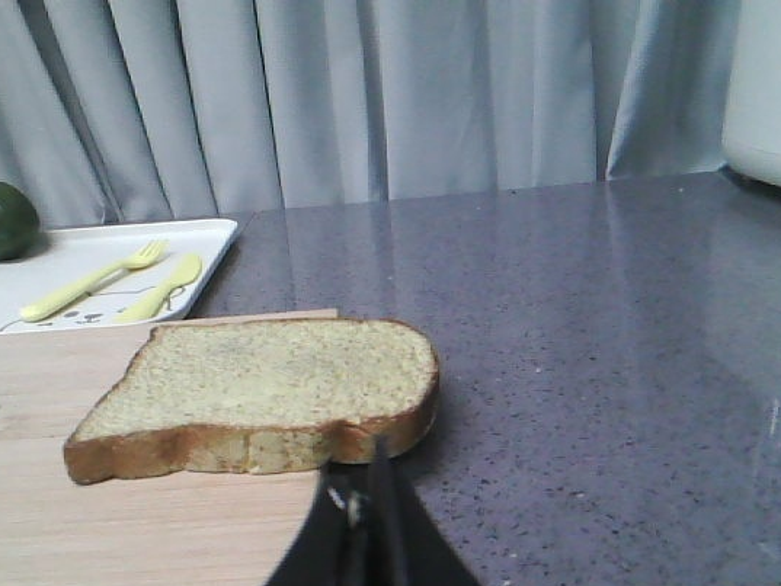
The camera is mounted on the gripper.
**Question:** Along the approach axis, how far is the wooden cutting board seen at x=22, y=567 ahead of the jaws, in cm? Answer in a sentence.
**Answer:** Looking down the gripper's axis, the fingertips are behind the wooden cutting board seen at x=22, y=567 by 9.5 centimeters.

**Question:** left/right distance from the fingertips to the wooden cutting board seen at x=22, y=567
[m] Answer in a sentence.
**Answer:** Taken left-right from the claw, the wooden cutting board seen at x=22, y=567 is located 0.111 meters left.

